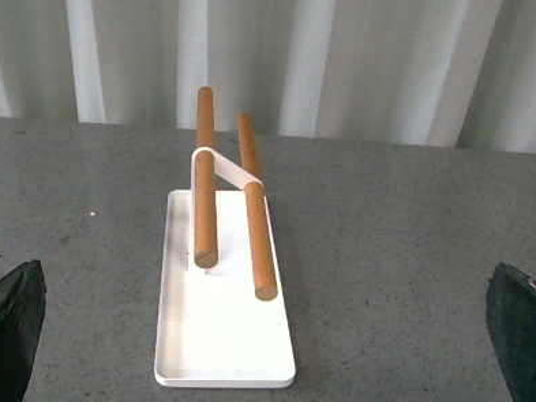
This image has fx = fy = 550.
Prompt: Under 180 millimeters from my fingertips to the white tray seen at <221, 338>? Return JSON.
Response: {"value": false}

